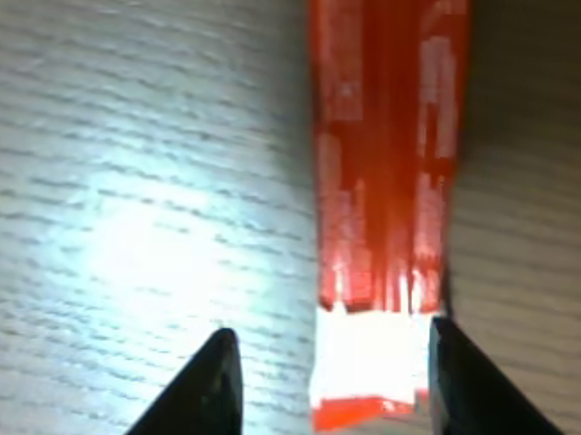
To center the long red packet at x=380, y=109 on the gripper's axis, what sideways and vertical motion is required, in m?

Right by 0.011 m; up by 0.035 m.

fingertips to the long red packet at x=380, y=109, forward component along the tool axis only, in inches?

1.2 in.

